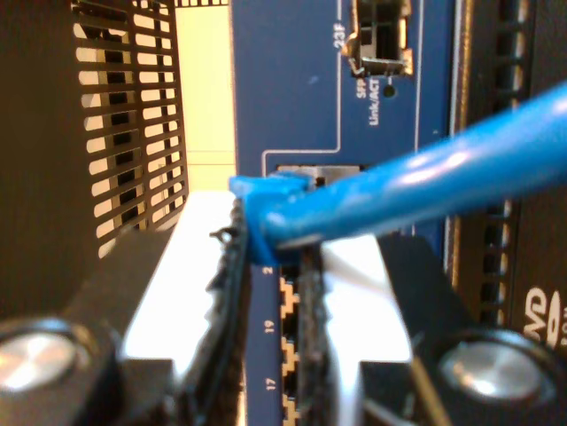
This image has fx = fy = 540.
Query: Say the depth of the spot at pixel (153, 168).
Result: Its depth is about 18.0 inches.
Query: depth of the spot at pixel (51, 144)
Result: Depth: 12.2 inches.
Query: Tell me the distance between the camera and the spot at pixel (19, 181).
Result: Roughly 11.2 inches from the viewpoint.
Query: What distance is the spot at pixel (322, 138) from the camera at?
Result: About 4.5 inches.
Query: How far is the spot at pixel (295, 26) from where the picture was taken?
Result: About 4.3 inches.
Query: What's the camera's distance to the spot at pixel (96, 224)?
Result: Approximately 14.2 inches.
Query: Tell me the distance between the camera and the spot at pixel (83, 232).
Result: The spot at pixel (83, 232) sits about 13.6 inches away.
